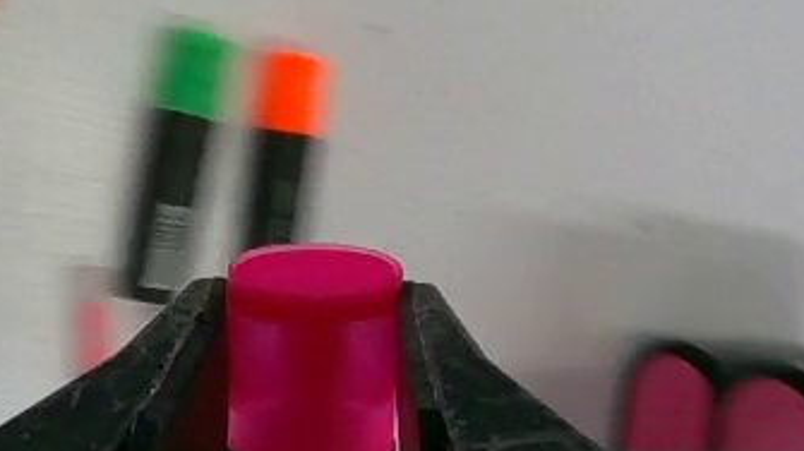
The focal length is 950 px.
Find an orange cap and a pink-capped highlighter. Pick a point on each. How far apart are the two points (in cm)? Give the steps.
Orange cap: at (296, 77), depth ~ 39.0 cm
Pink-capped highlighter: at (315, 353), depth ~ 14.0 cm
Offset in the image plane ~ 7.4 cm
Depth offset = 39.0 - 14.0 = 25.0 cm
Straight-line distance = sqrt(offset in the image plane**2 + depth offset**2) = sqrt(7.4**2 + 25.0**2) = 26.1 cm
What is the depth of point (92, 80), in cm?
35.3
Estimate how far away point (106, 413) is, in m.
0.091
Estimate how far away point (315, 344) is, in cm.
13.9
